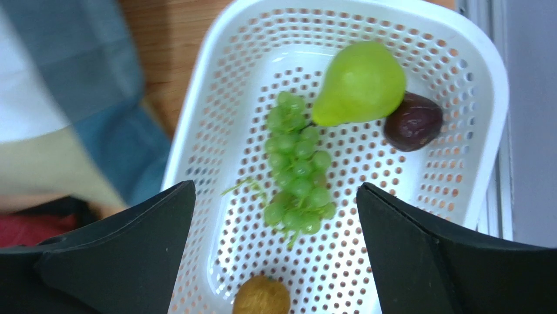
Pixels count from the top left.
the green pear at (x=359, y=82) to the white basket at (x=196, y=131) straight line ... 146 mm.
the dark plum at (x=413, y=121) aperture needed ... 45 mm.
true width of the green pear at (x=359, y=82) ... 70 mm.
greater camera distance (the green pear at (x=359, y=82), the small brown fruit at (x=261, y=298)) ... The small brown fruit.
